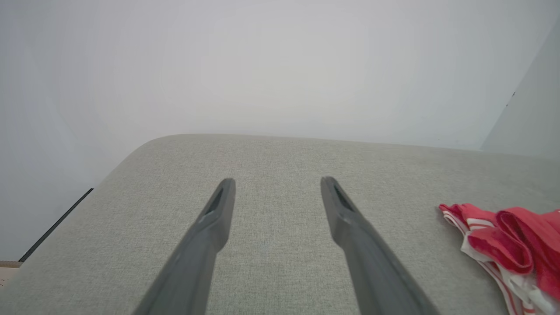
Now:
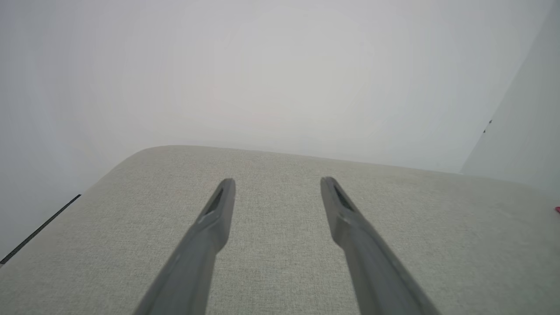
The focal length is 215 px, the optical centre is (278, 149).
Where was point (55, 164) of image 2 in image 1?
[66, 159]
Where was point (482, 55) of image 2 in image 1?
[507, 21]
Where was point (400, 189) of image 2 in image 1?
[424, 170]
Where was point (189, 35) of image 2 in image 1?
[189, 16]
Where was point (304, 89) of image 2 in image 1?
[314, 67]
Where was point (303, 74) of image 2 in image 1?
[313, 51]
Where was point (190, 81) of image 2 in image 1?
[194, 66]
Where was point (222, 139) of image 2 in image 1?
[230, 125]
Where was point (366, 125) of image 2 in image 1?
[381, 104]
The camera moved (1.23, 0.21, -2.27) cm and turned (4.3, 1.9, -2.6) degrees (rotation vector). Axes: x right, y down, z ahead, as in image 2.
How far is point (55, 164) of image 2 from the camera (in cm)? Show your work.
Match in image 1: (66, 159)
Lens distortion: too large to triangulate
Depth ≈ 67.4 cm
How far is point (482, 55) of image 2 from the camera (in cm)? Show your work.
Match in image 1: (507, 21)
Lens distortion: too large to triangulate
Depth ≈ 58.7 cm
